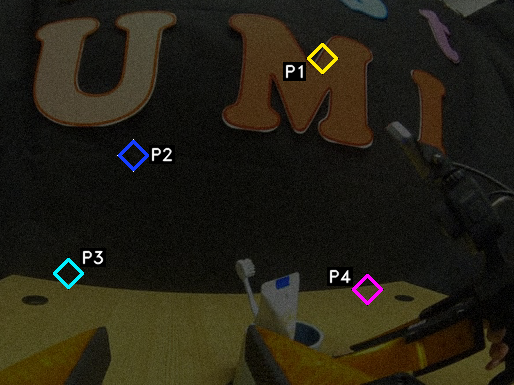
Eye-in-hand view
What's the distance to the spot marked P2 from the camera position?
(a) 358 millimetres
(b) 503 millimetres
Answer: (b)
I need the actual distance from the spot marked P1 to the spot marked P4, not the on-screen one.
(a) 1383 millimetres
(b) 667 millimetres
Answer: (b)
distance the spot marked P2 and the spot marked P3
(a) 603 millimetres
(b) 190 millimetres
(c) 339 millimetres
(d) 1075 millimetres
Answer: (c)
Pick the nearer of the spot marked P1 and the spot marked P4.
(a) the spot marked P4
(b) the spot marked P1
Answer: (b)
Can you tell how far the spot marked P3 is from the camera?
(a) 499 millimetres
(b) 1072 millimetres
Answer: (a)
